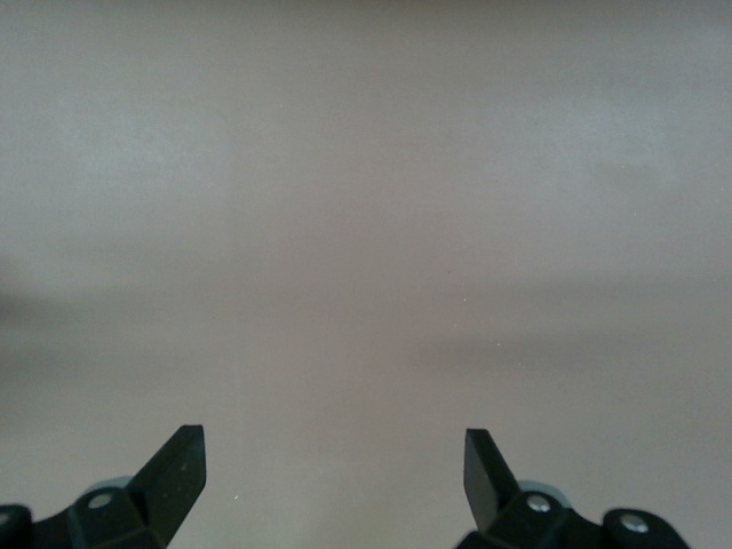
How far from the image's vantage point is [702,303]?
0.597 metres

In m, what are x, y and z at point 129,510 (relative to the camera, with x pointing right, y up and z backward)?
(-0.058, -0.057, -0.107)

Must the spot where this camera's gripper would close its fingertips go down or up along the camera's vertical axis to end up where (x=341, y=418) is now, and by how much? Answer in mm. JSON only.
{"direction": "down", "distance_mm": 134}

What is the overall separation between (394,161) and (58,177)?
16.25 inches

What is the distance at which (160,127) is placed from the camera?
533 mm

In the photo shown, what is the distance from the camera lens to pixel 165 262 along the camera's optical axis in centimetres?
56.1

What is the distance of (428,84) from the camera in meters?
0.537

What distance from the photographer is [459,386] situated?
1.985 feet

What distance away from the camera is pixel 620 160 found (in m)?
0.562

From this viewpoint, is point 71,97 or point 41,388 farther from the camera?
point 41,388

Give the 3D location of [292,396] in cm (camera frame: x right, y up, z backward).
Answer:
(-10.4, -16.2, -59.8)

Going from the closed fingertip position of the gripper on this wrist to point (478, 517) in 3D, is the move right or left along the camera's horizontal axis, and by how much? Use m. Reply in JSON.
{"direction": "right", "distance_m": 0.043}

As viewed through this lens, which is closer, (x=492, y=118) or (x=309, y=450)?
(x=492, y=118)

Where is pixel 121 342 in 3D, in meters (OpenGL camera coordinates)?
(-0.324, -0.087, -0.576)

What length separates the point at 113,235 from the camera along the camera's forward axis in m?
0.552

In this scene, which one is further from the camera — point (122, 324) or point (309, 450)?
point (309, 450)

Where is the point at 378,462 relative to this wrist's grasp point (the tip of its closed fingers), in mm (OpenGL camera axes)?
(23, -201, -454)

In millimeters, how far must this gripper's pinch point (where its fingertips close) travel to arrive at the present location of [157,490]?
66

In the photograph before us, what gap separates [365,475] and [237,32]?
597mm

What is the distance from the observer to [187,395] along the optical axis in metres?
0.591

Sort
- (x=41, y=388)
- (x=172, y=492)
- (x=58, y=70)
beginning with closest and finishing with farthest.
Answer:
(x=172, y=492) < (x=58, y=70) < (x=41, y=388)

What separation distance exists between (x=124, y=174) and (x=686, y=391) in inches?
31.73

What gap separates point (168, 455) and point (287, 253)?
17.61 inches

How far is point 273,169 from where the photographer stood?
21.55 inches

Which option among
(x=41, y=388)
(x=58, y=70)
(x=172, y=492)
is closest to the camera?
(x=172, y=492)

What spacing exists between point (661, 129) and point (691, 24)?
0.410 ft

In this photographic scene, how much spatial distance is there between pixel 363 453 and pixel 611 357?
14.49 inches
